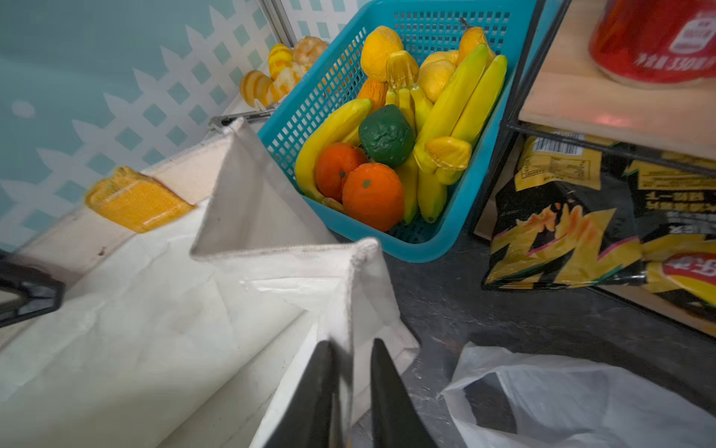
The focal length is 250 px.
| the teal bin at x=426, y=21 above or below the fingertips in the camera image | above |
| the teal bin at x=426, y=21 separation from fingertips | 0.443 m |
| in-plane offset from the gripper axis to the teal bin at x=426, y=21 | 0.117 m right, 0.161 m up |
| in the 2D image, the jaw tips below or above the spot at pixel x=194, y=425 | above |
